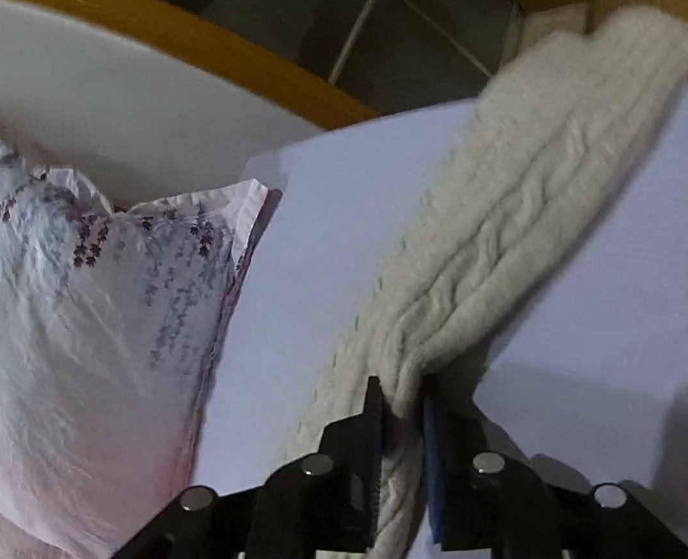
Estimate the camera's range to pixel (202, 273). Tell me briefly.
Pixel (202, 273) is at a depth of 27.8 cm.

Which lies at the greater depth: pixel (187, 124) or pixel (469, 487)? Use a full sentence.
In this photo, of pixel (187, 124) and pixel (469, 487), the more distant one is pixel (187, 124).

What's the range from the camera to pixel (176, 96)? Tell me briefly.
The distance between the lens and pixel (176, 96) is 41.7 cm.

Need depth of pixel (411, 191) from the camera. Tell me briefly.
Measured from the camera, pixel (411, 191) is 19.2 cm away.

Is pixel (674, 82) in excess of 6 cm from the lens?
Yes.

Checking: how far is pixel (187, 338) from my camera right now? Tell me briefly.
The photo places pixel (187, 338) at a depth of 28.1 cm.

